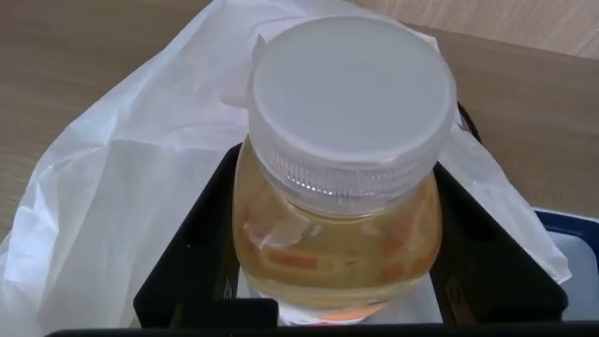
Q1. I need to know: is the spot at pixel (491, 142) over 60 cm from the camera? True or false?
A1. false

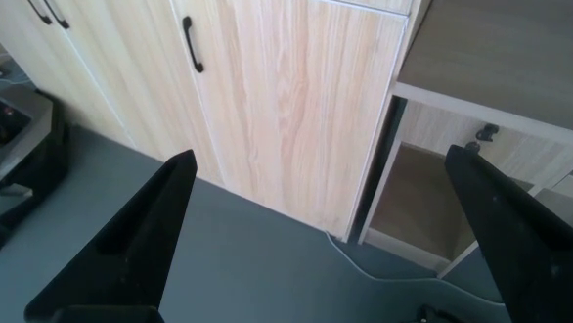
Q2. I need to know: is the spot at pixel (45, 130) over 200 cm from the camera? True or false?
A2. false

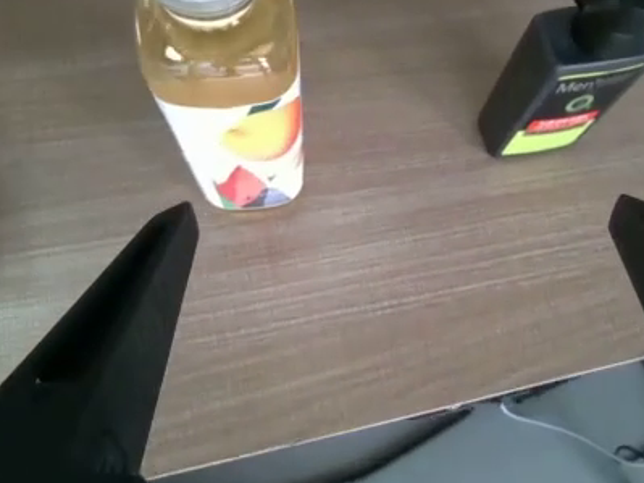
Q3. I need to know: is the spot at pixel (271, 189) over 20 cm from the camera? True or false?
A3. true

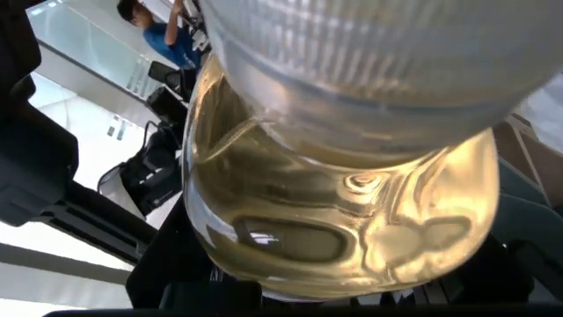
Q4. I need to know: is the spot at pixel (62, 218) over 35 cm from the camera? True or false?
A4. false

